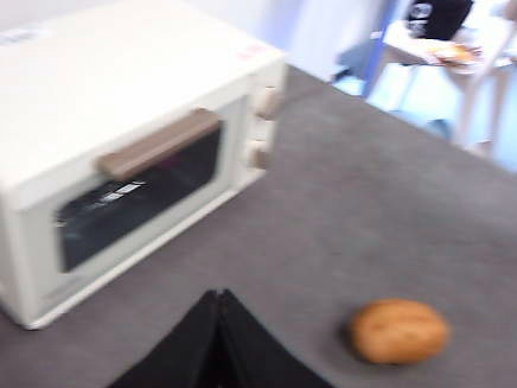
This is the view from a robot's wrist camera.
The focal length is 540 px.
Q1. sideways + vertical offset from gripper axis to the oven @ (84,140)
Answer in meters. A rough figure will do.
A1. It's 0.11 meters to the left and 0.04 meters down.

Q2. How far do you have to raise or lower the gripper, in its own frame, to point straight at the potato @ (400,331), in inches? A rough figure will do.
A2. It's 9 inches down.

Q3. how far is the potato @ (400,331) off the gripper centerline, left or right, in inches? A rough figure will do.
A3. Around 7 inches to the right.

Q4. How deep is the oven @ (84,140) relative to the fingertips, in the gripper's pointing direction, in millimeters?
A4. 320 millimeters or so.

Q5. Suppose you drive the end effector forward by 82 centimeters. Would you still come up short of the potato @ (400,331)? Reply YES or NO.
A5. NO

